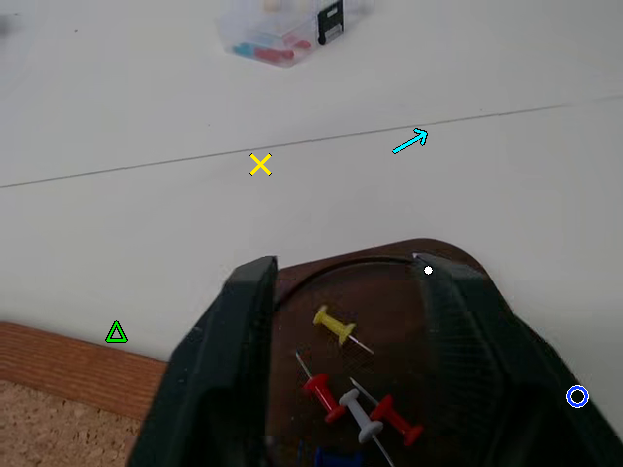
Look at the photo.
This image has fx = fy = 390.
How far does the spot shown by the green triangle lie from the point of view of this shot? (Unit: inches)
Approx. 6.4 inches

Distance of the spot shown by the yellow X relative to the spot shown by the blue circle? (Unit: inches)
Approx. 7.4 inches

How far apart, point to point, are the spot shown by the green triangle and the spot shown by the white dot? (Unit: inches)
Approx. 5.3 inches

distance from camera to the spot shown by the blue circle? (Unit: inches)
Approx. 2.4 inches

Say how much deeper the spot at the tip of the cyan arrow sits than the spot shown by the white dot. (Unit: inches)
Approx. 5.0 inches

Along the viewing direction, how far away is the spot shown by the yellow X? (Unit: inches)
Approx. 8.7 inches

